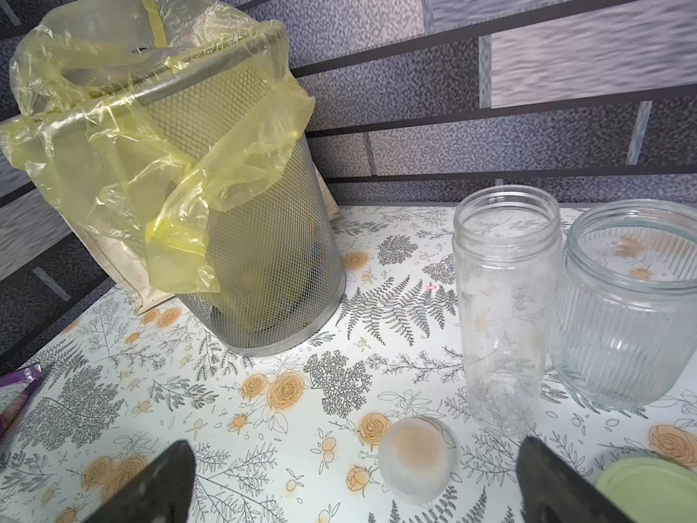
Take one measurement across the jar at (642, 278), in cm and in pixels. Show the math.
True size ≈ 14.5 cm
Edge pixels: (601, 405), (668, 202)
Size in the image = √((668 - 601)² + (405 - 202)²) = 214 px
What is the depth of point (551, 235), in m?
0.17
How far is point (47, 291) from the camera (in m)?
0.56
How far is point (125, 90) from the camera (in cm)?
20.5
